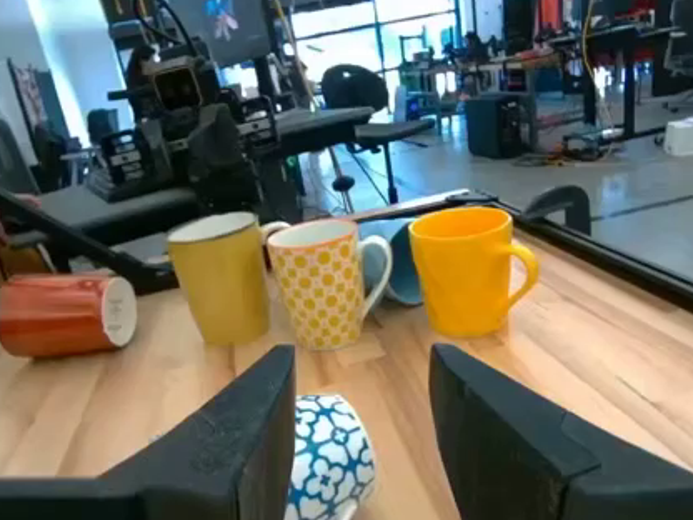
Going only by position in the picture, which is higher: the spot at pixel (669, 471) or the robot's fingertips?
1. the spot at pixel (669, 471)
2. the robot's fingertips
2.
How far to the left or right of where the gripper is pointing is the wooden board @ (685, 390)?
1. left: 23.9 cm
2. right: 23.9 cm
2.
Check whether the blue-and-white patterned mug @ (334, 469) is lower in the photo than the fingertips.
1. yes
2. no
1.
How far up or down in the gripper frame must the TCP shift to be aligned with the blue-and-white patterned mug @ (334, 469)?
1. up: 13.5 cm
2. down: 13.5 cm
2.
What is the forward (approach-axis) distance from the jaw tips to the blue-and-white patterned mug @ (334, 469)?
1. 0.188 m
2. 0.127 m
2.
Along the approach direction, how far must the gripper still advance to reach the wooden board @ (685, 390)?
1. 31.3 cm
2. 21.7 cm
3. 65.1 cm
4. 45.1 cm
2.
